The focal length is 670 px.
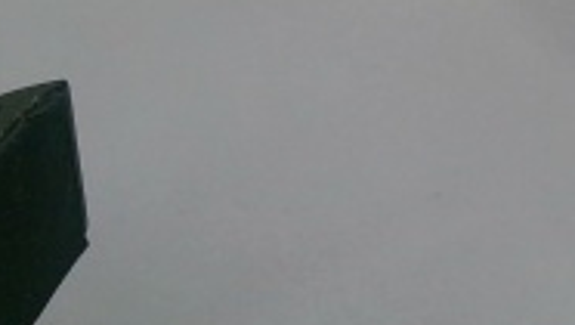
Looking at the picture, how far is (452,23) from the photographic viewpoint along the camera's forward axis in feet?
0.90

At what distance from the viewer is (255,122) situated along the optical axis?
0.731 ft

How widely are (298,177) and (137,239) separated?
0.164 ft

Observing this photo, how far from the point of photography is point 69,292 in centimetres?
17.2

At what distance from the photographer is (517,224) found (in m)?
0.19

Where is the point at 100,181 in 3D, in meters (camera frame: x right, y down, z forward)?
(-0.054, 0.005, 0.200)

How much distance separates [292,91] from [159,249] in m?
0.08

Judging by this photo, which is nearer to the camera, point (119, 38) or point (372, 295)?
point (372, 295)

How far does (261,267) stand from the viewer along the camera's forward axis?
0.18 metres

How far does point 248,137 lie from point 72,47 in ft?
0.27

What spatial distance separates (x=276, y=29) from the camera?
0.873ft

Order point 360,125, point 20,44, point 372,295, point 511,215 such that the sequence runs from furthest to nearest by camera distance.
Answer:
point 20,44 → point 360,125 → point 511,215 → point 372,295

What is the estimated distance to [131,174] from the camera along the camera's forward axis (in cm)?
20.3

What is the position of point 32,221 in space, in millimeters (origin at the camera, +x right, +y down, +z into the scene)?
(-30, 7, 83)

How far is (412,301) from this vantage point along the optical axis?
0.17 meters

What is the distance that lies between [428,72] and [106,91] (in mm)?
116

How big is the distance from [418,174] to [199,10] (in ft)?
0.40

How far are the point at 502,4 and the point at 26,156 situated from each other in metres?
0.25

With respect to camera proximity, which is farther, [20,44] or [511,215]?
[20,44]

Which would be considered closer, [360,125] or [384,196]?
[384,196]

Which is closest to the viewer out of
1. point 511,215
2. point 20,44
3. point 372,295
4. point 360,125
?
point 372,295

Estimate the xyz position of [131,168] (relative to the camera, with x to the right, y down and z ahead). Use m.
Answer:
(-0.046, 0.001, 0.205)

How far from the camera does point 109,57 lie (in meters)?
0.25
